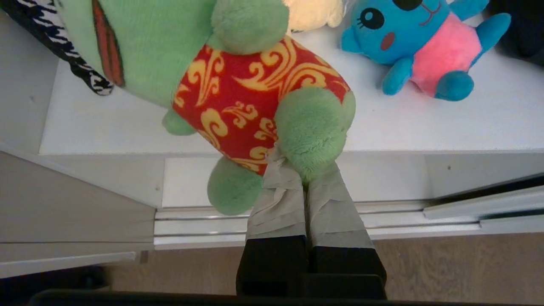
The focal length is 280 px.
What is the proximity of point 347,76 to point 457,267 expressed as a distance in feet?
2.631

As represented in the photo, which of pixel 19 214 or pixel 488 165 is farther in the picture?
pixel 488 165

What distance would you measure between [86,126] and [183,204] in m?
0.479

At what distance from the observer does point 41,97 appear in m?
0.300

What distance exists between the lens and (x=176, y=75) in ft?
0.410

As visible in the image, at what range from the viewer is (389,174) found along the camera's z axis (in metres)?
0.833

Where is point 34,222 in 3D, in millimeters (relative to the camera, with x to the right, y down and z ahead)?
(-272, 79, 327)

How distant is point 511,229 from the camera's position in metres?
0.755

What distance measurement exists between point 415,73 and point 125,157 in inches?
13.76

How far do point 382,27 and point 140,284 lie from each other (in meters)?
0.803

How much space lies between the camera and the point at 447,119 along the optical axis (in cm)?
36.1

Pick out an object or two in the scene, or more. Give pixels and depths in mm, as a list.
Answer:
- green plush toy (238, 93): 117 mm

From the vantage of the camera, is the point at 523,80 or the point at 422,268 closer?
the point at 523,80

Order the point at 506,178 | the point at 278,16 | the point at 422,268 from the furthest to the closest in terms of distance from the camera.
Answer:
the point at 422,268, the point at 506,178, the point at 278,16

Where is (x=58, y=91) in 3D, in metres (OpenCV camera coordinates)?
(-0.235, -0.071, 0.316)

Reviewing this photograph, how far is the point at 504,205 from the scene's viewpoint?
0.548m

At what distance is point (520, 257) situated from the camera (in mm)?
871

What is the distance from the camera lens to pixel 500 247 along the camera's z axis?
2.864ft
